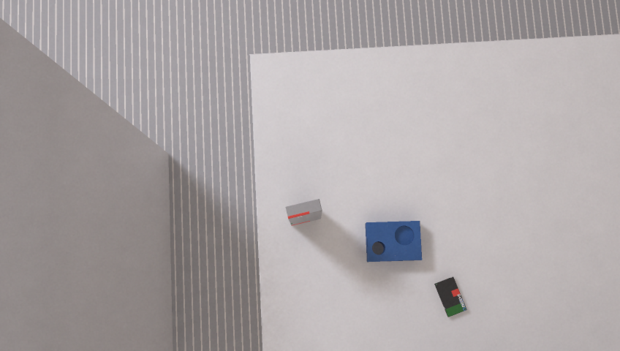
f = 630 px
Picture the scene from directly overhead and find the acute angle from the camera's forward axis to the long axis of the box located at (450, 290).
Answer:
19°
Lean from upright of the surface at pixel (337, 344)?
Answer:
90°
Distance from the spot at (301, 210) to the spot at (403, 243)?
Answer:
0.191 m
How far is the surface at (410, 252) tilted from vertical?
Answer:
90°
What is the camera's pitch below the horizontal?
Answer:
81°
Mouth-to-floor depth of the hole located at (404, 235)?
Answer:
0.008 m
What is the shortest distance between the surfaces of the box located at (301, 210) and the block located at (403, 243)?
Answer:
0.066 m
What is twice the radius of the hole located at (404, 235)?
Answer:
0.028 m
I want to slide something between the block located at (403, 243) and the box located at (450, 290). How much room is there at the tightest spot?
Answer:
0.040 m
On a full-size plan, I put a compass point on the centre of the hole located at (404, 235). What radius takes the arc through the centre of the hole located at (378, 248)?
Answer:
0.042 m
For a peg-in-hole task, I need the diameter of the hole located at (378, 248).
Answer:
0.019 m
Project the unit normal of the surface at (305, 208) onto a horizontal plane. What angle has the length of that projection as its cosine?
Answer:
90°
